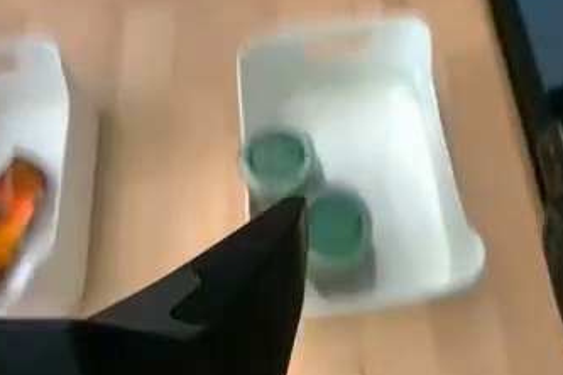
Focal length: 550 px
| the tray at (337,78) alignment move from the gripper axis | 1.3 in left; 2.3 in down. |
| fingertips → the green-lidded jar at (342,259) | 7.3 in. |
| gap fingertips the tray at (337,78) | 13.7 in. |
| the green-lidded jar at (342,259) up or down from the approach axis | Down. |
